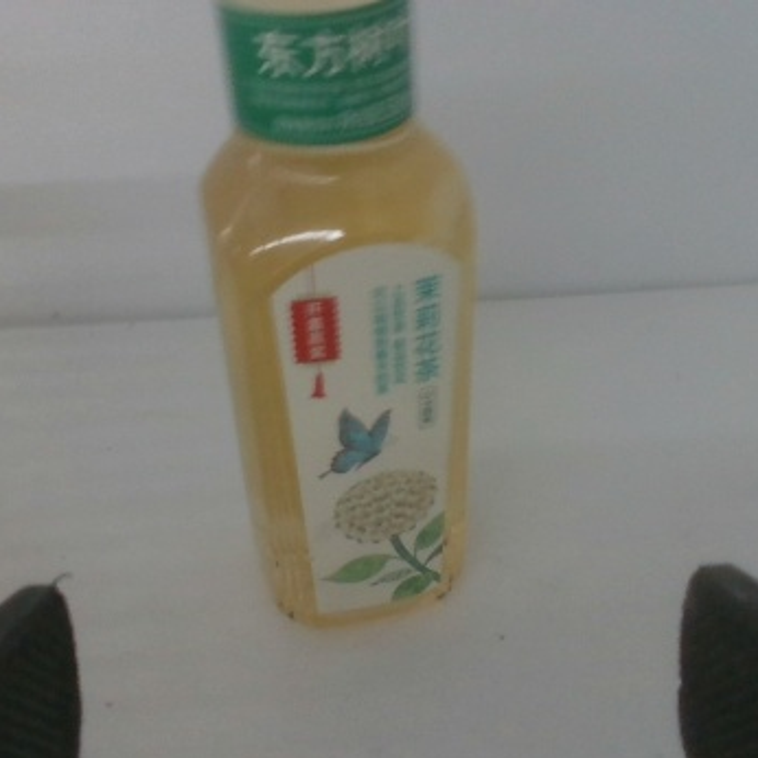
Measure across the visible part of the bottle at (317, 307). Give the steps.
Actual span ≈ 5.9 cm
Edges: (223, 319), (475, 288)
Apparent span = sqrt((475 - 223)^2 + (319 - 288)^2) = 254 px
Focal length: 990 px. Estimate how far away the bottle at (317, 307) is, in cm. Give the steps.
Distance = focal length * actual span / apparent span = 990 * 5.9 / 254 = 23.0 cm
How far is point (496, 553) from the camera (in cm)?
31.7
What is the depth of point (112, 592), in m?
0.311
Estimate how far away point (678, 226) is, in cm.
42.2
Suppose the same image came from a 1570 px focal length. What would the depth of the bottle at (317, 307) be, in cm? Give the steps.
Distance = focal length * actual span / apparent span = 1570 * 5.9 / 254 = 36.5 cm
